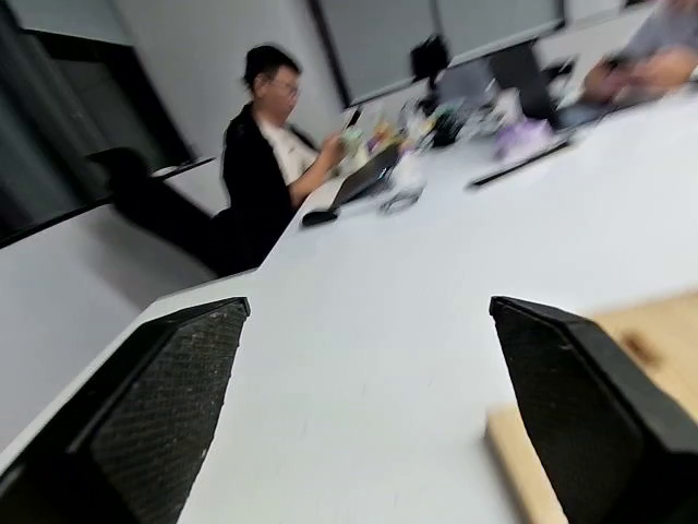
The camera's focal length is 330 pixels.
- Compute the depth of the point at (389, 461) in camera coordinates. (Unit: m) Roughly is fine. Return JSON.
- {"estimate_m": 0.25}
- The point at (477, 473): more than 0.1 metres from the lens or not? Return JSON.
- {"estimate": true}
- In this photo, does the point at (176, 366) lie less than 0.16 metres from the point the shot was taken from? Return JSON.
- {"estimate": true}
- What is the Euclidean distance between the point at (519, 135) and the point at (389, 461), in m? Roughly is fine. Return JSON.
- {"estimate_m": 0.75}
